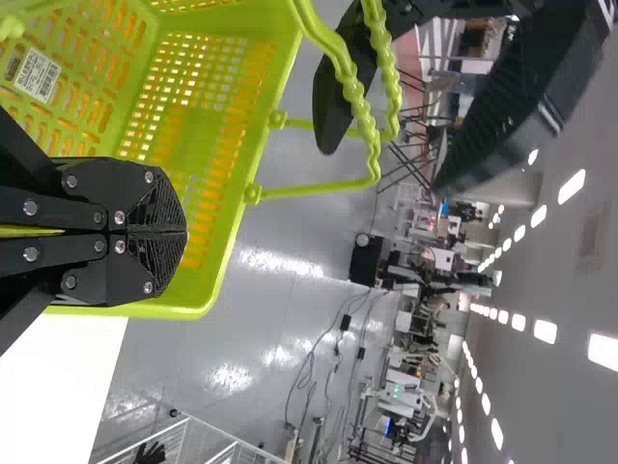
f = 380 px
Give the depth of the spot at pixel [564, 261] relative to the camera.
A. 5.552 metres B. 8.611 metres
A. 5.552 metres
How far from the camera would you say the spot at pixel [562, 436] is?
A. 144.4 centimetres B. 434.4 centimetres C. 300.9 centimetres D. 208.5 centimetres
B. 434.4 centimetres
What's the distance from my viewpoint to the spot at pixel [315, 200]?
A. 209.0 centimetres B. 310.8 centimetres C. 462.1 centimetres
B. 310.8 centimetres
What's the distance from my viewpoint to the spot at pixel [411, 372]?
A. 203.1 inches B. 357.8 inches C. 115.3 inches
B. 357.8 inches
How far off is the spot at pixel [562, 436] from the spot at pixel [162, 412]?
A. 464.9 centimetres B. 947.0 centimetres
A. 464.9 centimetres
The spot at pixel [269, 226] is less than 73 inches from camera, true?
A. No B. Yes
A. No
